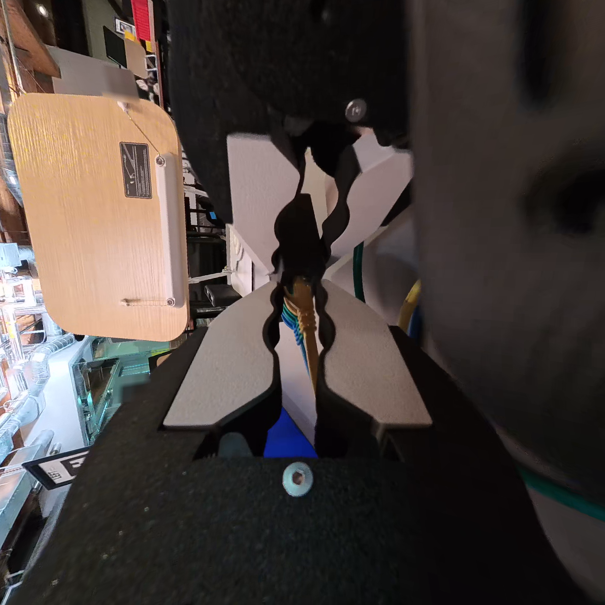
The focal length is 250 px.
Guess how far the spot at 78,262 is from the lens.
The depth is 0.392 m.
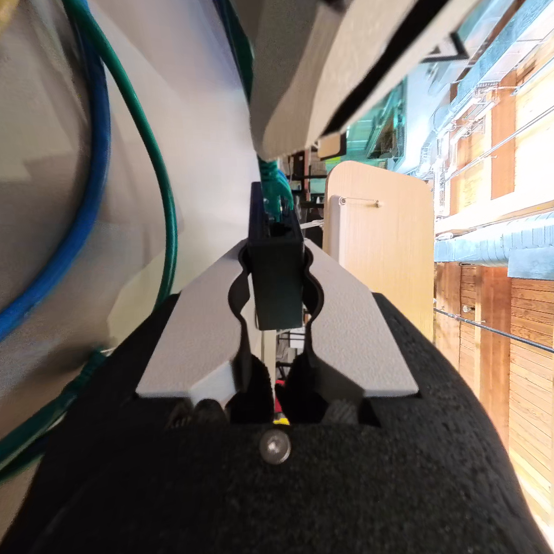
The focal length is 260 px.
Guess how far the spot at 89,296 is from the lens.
The depth is 0.113 m.
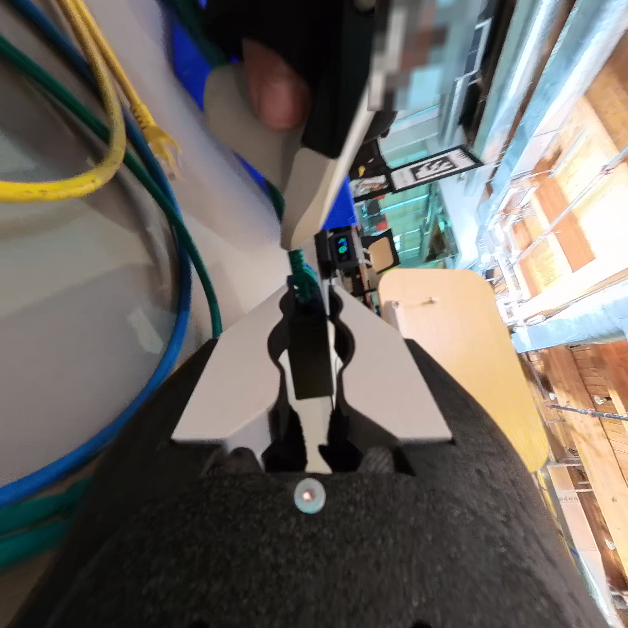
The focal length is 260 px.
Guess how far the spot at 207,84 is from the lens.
The depth is 0.097 m.
